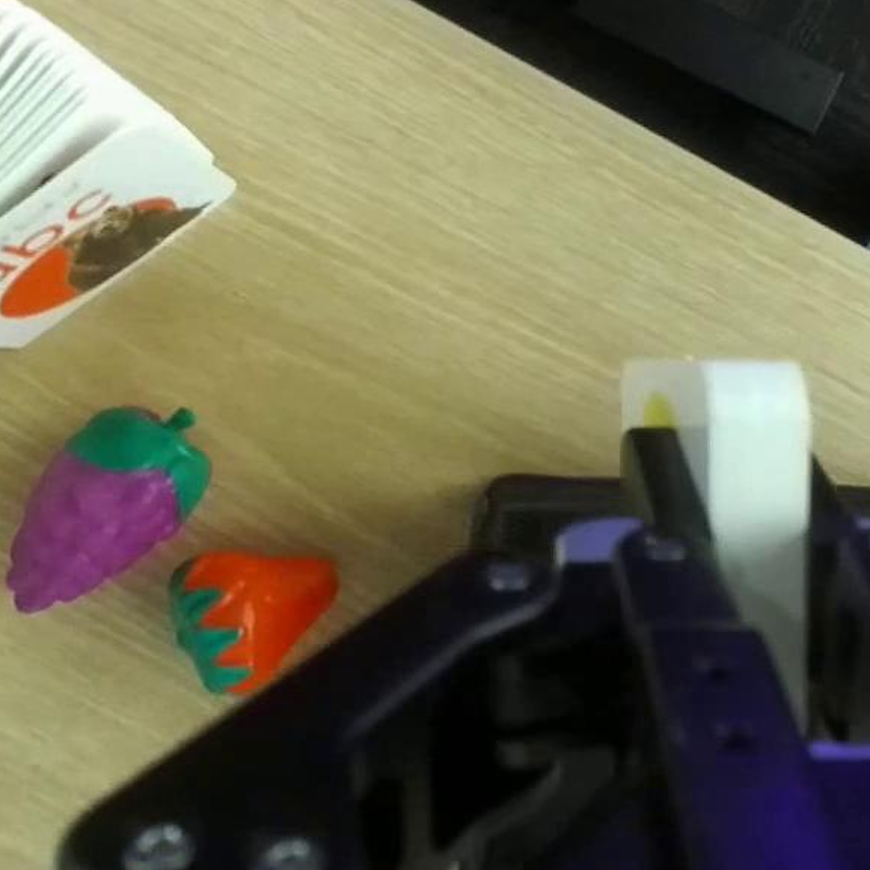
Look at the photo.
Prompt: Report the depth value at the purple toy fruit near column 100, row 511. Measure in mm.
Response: 321

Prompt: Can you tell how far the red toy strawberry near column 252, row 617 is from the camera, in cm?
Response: 32.7

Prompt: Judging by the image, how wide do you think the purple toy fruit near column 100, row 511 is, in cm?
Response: 4.1

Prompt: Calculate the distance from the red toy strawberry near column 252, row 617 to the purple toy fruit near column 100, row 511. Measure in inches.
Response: 2.1

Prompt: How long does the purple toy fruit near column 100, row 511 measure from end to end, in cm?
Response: 6.5

